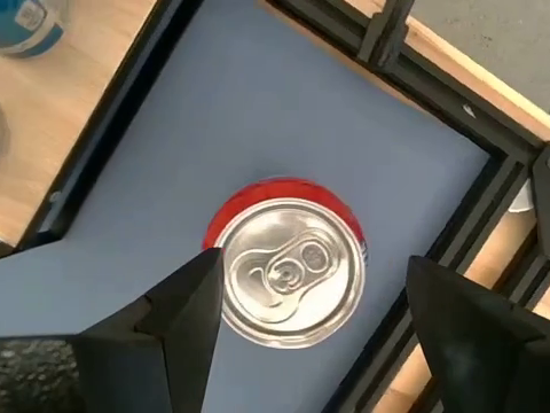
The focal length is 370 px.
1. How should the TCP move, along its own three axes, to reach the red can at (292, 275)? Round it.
left: 1cm; down: 1cm; forward: 1cm
